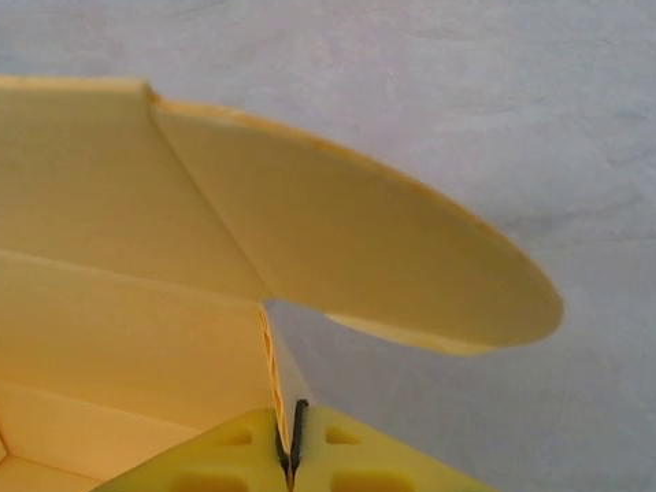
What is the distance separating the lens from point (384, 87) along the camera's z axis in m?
0.311

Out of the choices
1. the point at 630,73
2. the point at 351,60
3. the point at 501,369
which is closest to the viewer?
the point at 501,369

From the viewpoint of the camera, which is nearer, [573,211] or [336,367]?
[336,367]

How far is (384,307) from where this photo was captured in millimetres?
88

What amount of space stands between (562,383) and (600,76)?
0.175 m

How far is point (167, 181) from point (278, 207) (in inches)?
0.58

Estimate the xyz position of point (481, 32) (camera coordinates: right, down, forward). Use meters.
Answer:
(0.091, -0.128, 0.328)

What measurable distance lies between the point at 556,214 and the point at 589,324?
54 mm

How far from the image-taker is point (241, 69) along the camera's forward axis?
0.343 m

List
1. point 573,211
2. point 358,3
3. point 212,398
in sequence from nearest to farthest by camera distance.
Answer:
point 212,398, point 573,211, point 358,3

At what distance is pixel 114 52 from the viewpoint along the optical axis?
38.1cm

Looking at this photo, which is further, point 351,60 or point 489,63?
point 351,60

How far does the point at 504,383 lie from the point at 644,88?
7.00 inches

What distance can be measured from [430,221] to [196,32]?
0.364 meters

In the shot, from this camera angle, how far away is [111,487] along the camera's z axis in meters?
0.064

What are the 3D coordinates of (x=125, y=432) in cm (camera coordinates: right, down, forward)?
(-6.5, 6.0, 16.9)

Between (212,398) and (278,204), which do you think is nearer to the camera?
(278,204)

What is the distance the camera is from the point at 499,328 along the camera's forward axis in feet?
0.292

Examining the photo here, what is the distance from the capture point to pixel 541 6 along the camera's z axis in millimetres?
335

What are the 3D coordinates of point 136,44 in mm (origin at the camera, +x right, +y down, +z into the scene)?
(-141, -149, 383)

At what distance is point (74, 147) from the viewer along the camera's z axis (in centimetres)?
6.4

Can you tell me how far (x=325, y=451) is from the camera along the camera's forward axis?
7.5cm

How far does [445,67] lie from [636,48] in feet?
0.322
